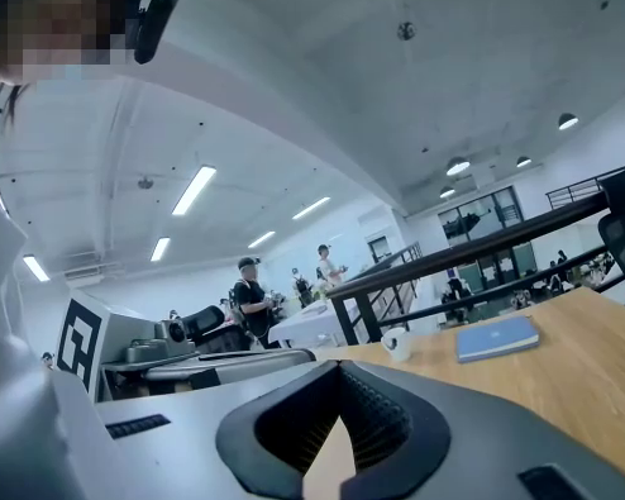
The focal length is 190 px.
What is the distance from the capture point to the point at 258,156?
11.508 ft

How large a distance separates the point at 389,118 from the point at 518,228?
3502 millimetres

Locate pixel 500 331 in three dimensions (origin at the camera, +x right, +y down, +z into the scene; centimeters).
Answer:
(50.1, 21.4, 34.0)

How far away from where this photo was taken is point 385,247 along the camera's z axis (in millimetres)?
4857

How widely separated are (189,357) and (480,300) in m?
0.906

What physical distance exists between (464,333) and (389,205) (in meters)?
4.808

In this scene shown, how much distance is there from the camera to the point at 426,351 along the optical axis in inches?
18.98

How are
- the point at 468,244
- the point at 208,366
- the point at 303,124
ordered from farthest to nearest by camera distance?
1. the point at 303,124
2. the point at 468,244
3. the point at 208,366

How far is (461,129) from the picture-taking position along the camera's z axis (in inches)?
130.16

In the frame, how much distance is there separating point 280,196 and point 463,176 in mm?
5499

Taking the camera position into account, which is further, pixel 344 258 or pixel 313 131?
pixel 344 258

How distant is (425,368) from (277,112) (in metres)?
1.536

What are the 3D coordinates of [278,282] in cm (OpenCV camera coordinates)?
(-112.1, 107.4, 631.1)

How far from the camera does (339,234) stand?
5.419 m

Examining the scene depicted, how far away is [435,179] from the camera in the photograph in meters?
5.071

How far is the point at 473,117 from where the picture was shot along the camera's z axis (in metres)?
2.891

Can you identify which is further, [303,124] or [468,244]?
[303,124]

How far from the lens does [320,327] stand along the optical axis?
1554 millimetres

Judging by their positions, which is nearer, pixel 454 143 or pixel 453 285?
pixel 454 143

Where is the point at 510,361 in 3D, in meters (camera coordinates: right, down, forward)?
(0.442, 0.250, 0.251)

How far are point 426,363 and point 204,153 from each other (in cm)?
378.9

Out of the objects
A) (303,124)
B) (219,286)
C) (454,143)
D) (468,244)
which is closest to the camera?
(468,244)

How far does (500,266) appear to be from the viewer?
13.453ft
